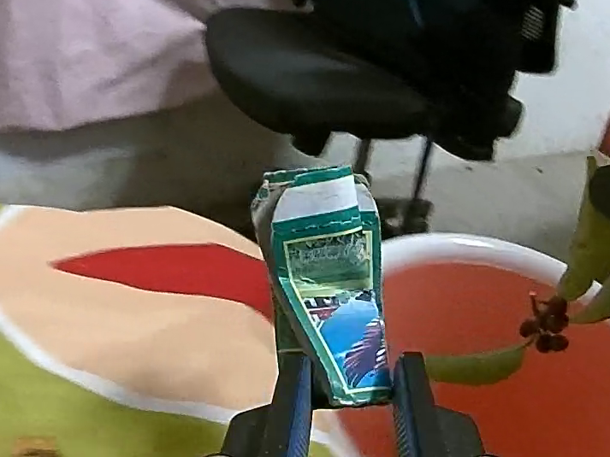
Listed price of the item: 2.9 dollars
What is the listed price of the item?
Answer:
2.9 dollars
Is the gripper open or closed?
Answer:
The gripper is partly closed, with its fingers around the bottom of an object.
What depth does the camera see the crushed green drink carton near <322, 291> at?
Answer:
~13.0cm
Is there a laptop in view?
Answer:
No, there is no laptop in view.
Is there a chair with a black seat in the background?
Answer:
Yes, there is.
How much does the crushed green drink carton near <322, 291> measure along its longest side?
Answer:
~6.0cm
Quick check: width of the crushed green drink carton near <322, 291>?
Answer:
~2.7cm
